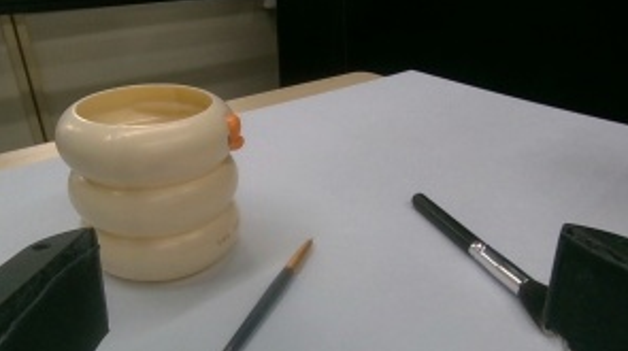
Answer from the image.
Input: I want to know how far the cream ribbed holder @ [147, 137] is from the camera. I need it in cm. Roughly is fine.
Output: About 23 cm.
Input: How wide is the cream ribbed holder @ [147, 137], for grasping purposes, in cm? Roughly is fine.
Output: About 10 cm.
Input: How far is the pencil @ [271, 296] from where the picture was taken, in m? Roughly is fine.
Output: About 0.27 m.
